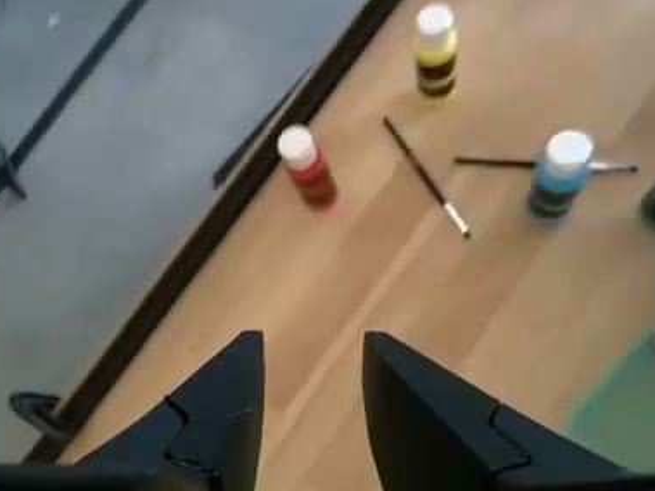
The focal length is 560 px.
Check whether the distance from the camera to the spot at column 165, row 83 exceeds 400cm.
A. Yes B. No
B
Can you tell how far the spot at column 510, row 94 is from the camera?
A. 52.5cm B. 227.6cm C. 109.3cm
A
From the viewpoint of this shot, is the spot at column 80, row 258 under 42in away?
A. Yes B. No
B
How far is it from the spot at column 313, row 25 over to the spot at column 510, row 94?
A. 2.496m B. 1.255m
B
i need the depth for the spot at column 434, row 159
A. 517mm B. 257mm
A
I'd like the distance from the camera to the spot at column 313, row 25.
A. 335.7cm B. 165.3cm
B
